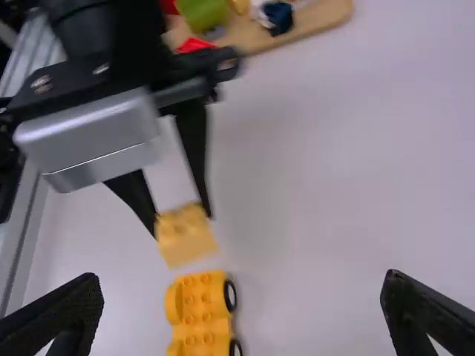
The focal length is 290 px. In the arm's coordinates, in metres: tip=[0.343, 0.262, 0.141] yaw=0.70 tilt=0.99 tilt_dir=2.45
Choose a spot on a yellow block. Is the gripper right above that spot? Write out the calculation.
Yellow block: pixel (185, 237)
Where the gripper would land: (300, 322)
Error right in the picture ≈ -0.050 m
Error up in the picture ≈ 0.040 m
Picture right, in the arm's axes = (cos(yaw), sin(yaw)) = (cos(0.70), sin(0.70)) = (0.765, 0.644)
Picture up, in the arm's axes = (-sin(yaw), cos(yaw)) = (-0.644, 0.765)
Move = error right × picture right + error up × picture up = -0.050 × (0.765, 0.644) + 0.040 × (-0.644, 0.765) = (-0.064, -0.002) m
Target = tip + move = (0.343, 0.262) + (-0.064, -0.002) = (0.279, 0.260) m
Length of the move = √((-0.064)² + (-0.002)²) = 0.064 m
Lined up (within 0.02 m)? 0.064 ≥ 0.02, so no
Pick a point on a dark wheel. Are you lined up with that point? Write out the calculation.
Dark wheel: pixel (230, 289)
Where the gripper would land: (300, 322)
Error right in the picture ≈ -0.062 m
Error up in the picture ≈ 0.030 m
Picture right, in the arm's axes = (cos(yaw), sin(yaw)) = (cos(0.70), sin(0.70)) = (0.765, 0.644)
Picture up, in the arm's axes = (-sin(yaw), cos(yaw)) = (-0.644, 0.765)
Move = error right × picture right + error up × picture up = -0.062 × (0.765, 0.644) + 0.030 × (-0.644, 0.765) = (-0.067, -0.017) m
Target = tip + move = (0.343, 0.262) + (-0.067, -0.017) = (0.276, 0.245) m
Length of the move = √((-0.067)² + (-0.017)²) = 0.069 m
Lined up (within 0.02 m)? 0.069 ≥ 0.02, so no
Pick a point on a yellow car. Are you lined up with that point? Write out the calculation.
Yellow car: pixel (200, 300)
Where the gripper would land: (300, 322)
Error right in the picture ≈ -0.082 m
Error up in the picture ≈ 0.019 m
Picture right, in the arm's axes = (cos(yaw), sin(yaw)) = (cos(0.70), sin(0.70)) = (0.765, 0.644)
Picture up, in the arm's axes = (-sin(yaw), cos(yaw)) = (-0.644, 0.765)
Move = error right × picture right + error up × picture up = -0.082 × (0.765, 0.644) + 0.019 × (-0.644, 0.765) = (-0.075, -0.038) m
Target = tip + move = (0.343, 0.262) + (-0.075, -0.038) = (0.268, 0.224) m
Length of the move = √((-0.075)² + (-0.038)²) = 0.084 m
Lined up (within 0.02 m)? 0.084 ≥ 0.02, so no
